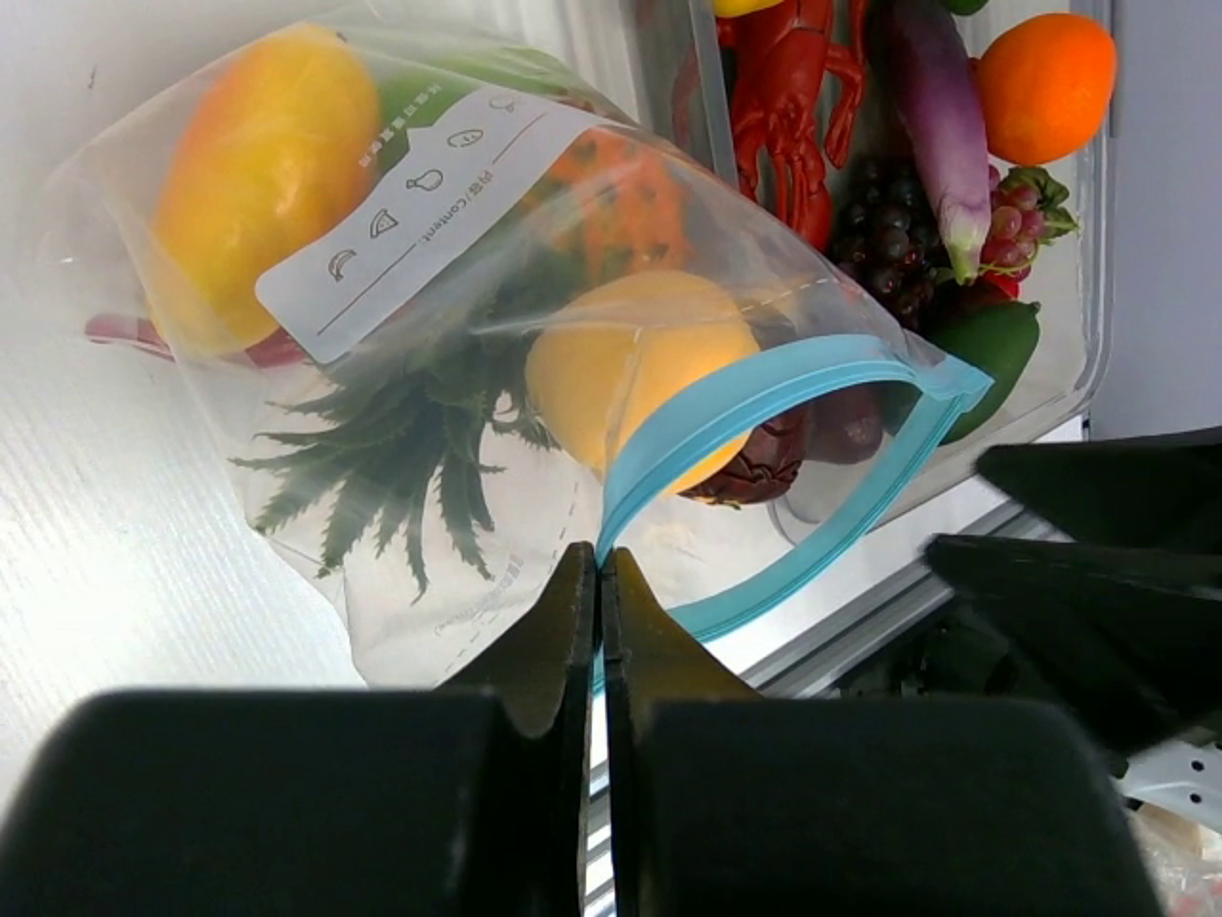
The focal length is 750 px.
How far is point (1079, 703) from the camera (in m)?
0.23
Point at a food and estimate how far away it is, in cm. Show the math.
Position in the image: (1045, 77)
Edges: (980, 89), (1112, 89)
Span in pixels = 1112 − 980 = 132 px
True span ≈ 6.9 cm
Distance = focal length × true span ÷ span in pixels = 750 × 6.9 ÷ 132 = 39.2 cm
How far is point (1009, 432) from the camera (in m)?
0.46
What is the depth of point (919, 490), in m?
0.42
